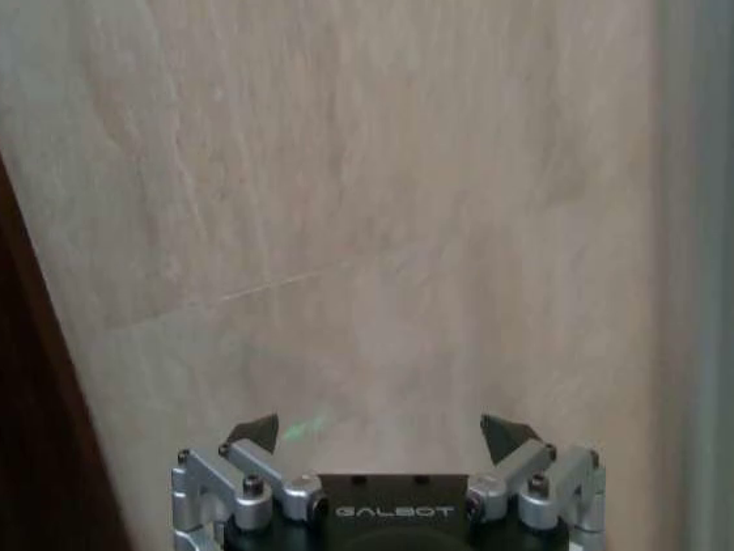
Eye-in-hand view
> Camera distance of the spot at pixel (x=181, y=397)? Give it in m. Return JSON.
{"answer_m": 0.356}
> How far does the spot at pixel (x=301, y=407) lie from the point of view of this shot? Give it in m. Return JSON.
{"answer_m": 0.363}
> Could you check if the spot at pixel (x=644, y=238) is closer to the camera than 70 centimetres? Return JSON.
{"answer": true}
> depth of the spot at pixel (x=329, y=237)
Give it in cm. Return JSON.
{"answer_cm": 33.6}
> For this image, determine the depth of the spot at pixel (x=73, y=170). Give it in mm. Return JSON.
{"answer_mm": 316}
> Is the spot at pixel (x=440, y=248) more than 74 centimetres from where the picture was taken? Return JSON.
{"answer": false}
